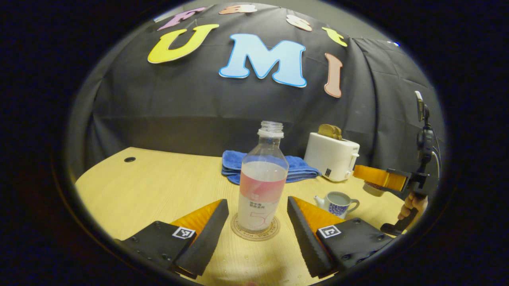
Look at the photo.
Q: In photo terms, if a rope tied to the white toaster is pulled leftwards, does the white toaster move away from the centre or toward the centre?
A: toward the centre
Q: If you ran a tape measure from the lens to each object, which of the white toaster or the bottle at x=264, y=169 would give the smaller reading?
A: the bottle
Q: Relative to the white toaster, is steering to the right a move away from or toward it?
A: toward
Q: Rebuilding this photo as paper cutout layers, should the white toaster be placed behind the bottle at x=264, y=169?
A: yes
